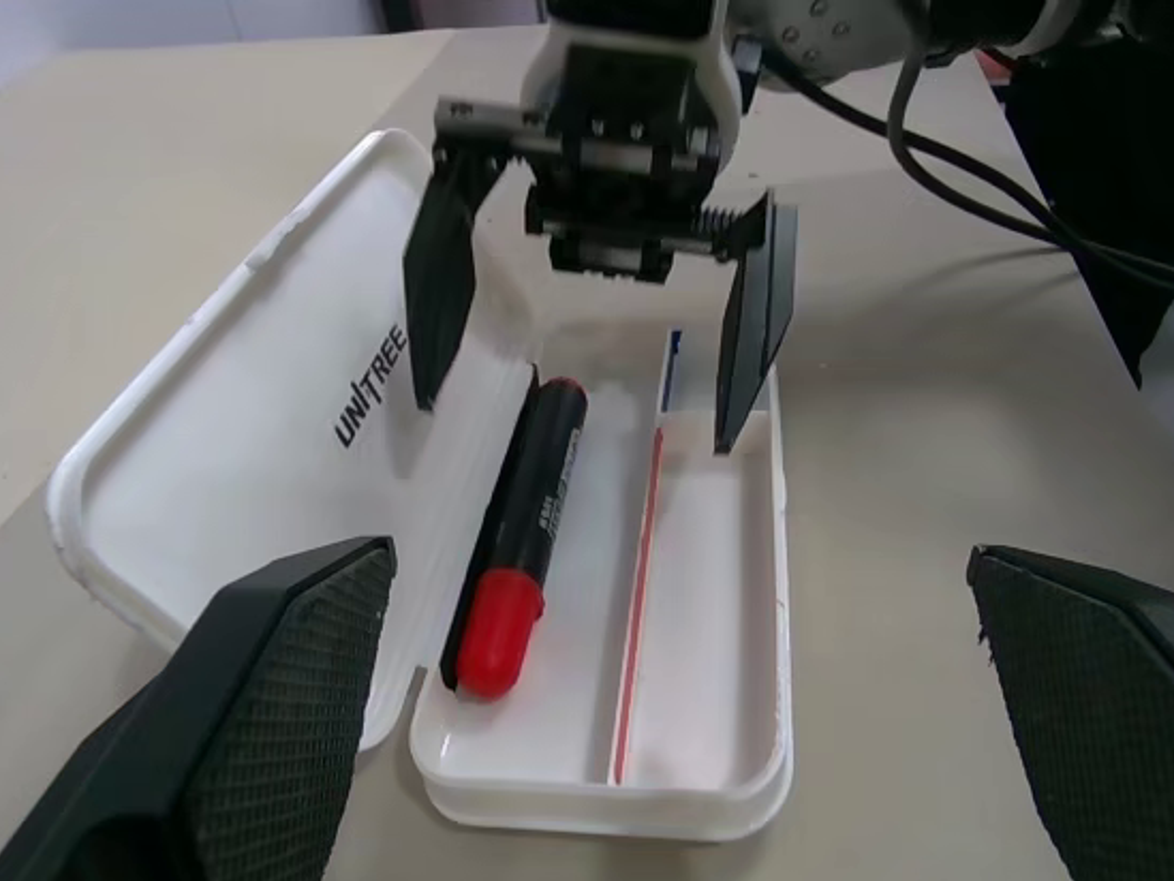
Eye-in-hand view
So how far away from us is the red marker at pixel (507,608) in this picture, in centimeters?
22.5
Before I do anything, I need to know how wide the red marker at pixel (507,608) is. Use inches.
0.6
